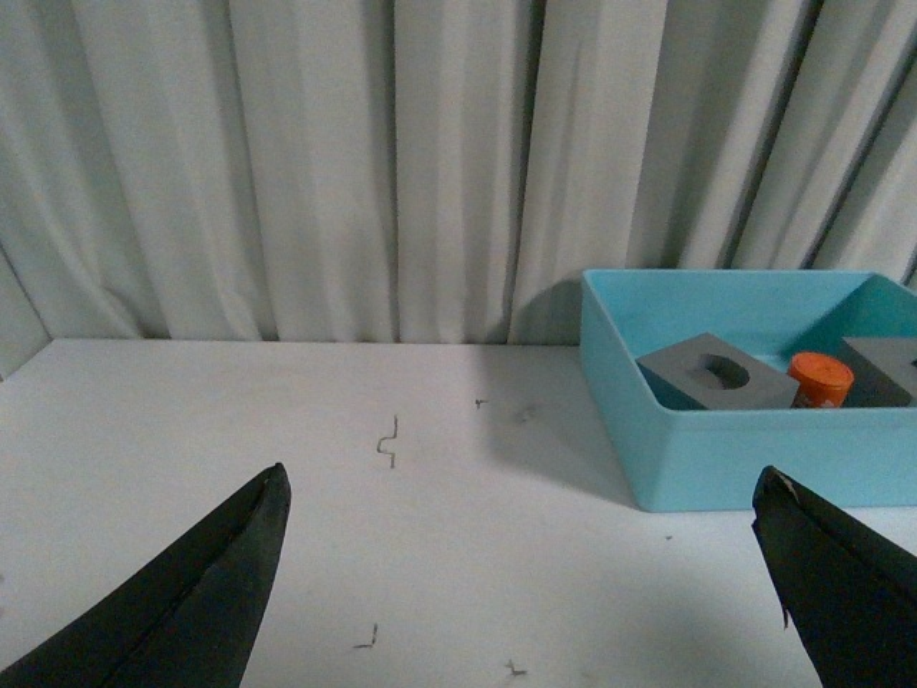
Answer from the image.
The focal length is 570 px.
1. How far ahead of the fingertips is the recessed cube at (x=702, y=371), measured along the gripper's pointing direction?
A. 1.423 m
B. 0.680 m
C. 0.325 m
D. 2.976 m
C
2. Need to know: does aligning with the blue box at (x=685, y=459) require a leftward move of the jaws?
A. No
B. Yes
A
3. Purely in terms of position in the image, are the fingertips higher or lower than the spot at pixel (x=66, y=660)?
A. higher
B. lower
A
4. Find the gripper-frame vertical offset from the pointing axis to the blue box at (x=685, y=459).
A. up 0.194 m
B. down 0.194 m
B
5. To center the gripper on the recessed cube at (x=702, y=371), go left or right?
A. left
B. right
B
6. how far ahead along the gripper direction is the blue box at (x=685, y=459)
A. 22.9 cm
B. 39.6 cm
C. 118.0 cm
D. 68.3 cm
A
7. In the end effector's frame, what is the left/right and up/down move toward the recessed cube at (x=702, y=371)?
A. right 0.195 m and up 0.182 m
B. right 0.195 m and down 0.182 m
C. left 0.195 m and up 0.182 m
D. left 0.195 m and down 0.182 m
B
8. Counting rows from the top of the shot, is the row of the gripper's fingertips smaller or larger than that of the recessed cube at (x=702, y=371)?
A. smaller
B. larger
B
